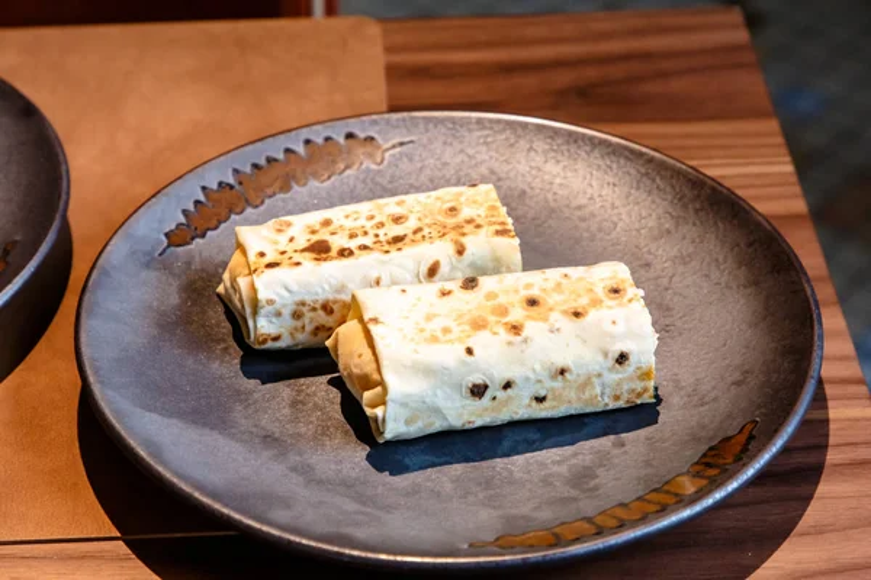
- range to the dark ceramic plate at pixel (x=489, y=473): 55.4 cm
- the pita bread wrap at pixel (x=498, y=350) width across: 5.2 cm
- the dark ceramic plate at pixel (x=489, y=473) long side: 26.7 cm
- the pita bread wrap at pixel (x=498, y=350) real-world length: 11.2 cm
